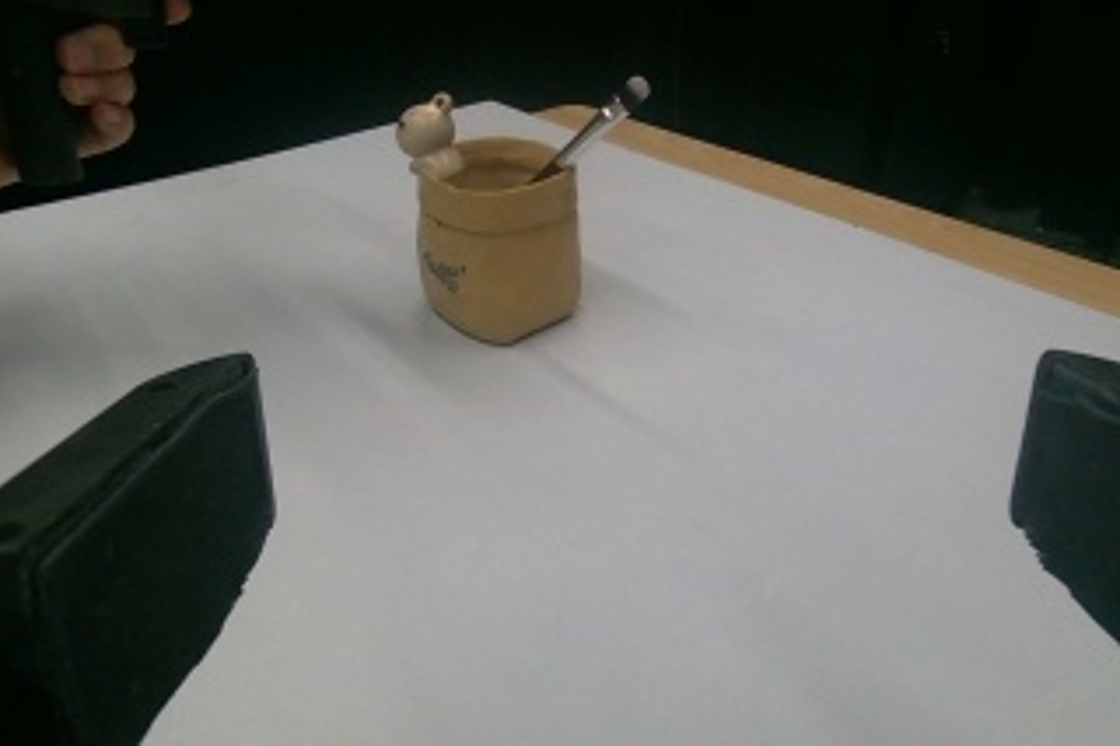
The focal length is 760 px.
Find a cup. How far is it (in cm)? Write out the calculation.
Position in the image: (495, 225)
Endpoints: (418, 241), (579, 241)
Apparent span = 579 - 418 = 161 px
Real span ≈ 7.6 cm
Depth = focal length * real span / apparent span = 760 * 7.6 / 161 = 35.9 cm
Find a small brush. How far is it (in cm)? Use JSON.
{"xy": [635, 89], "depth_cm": 31.3}
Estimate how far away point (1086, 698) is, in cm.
20.4
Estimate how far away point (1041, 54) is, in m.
1.741
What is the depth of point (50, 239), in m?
0.479
